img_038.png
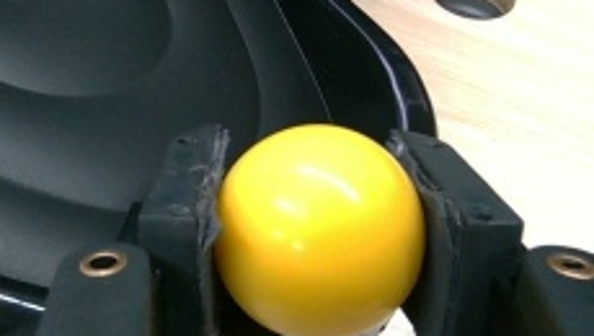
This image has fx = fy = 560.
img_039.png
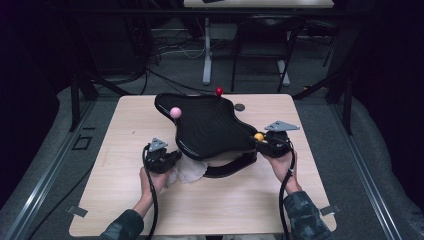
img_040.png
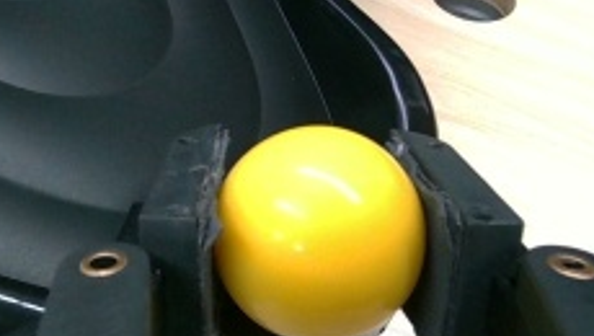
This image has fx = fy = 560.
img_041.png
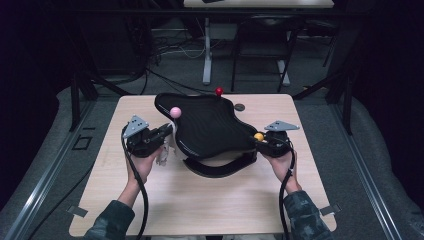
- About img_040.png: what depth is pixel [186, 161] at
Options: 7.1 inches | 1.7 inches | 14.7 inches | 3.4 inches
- 3.4 inches
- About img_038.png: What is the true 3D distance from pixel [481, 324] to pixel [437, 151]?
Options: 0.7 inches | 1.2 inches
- 1.2 inches
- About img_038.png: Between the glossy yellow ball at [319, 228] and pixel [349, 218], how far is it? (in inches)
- 0.2 inches
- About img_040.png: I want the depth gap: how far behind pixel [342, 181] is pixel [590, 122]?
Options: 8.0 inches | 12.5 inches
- 8.0 inches
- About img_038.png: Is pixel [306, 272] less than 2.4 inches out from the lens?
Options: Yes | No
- No
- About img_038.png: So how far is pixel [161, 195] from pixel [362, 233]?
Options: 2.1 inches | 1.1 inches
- 1.1 inches
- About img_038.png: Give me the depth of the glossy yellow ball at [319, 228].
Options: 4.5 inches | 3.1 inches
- 3.1 inches
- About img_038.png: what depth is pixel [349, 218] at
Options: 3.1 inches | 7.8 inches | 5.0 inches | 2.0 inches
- 3.1 inches
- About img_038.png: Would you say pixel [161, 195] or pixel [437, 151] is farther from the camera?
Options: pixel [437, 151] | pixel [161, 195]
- pixel [437, 151]
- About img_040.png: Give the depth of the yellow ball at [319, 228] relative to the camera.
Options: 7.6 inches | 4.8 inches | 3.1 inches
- 3.1 inches
